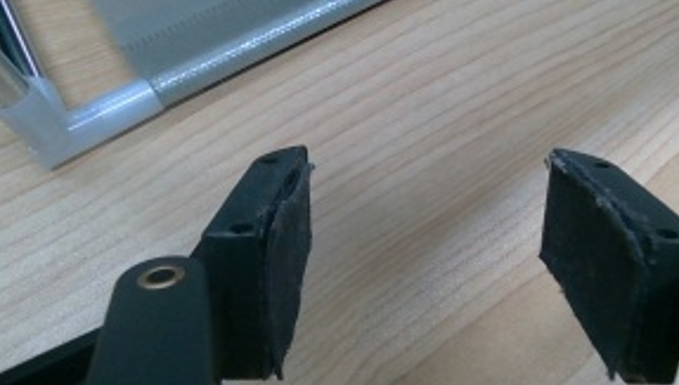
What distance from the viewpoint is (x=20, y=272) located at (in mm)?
138

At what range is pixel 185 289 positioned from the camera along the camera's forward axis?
68mm

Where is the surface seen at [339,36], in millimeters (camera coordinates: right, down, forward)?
(0, -52, 170)

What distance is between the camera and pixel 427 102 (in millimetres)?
156

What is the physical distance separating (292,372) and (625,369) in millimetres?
74

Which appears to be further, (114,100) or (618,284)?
(114,100)

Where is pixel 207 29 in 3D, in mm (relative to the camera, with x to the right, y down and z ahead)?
(-44, -54, 171)

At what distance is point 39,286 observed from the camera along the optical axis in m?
0.136

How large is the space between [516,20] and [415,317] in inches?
4.30

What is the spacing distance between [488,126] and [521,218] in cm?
3.1

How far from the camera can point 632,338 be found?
0.232 ft

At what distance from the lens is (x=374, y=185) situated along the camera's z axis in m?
0.144

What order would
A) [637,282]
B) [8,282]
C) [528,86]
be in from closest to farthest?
[637,282]
[8,282]
[528,86]

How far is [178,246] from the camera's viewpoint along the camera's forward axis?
13.9 cm

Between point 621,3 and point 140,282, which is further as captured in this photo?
point 621,3

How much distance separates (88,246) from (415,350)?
0.088 metres

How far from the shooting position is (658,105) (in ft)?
0.497

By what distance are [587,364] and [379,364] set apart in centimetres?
4.9

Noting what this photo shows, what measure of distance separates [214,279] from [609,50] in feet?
0.496

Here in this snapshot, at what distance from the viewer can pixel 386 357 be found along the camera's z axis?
0.123m

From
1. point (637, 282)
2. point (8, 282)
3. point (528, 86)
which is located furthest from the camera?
point (528, 86)

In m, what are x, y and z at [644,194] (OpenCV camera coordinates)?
(0.048, 0.000, 0.077)

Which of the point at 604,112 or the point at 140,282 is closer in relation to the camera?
the point at 140,282
